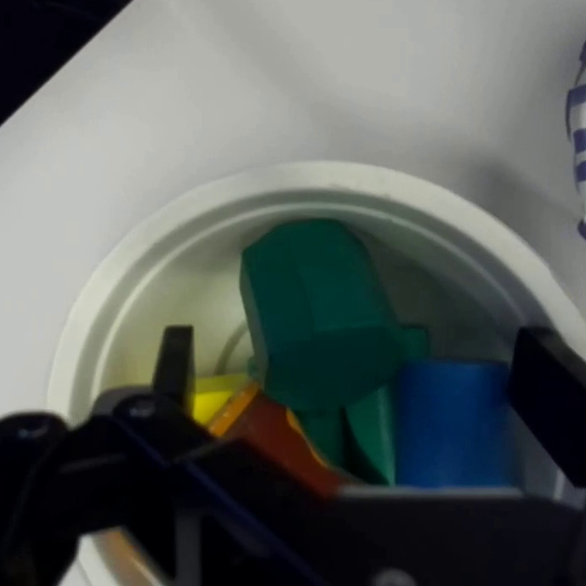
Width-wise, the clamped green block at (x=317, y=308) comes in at 4 centimetres.
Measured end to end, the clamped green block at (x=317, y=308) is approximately 5 centimetres.
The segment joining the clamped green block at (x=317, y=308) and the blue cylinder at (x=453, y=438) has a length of 5 centimetres.
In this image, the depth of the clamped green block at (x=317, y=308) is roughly 16 centimetres.
